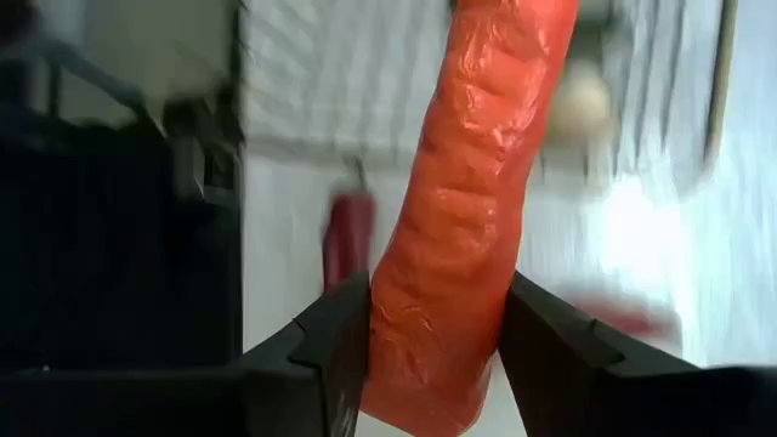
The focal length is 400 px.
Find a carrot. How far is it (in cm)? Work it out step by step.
Position in the image: (468, 206)
Edges: (406, 196), (521, 224)
Apparent size = √((521 − 406)² + (224 − 196)²) = 118 px
Physical size ≈ 2.8 cm
Depth = focal length × physical size ÷ apparent size = 400 × 2.8 ÷ 118 = 9.5 cm
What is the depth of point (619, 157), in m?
0.271
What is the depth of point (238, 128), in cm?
37.1
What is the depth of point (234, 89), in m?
0.379
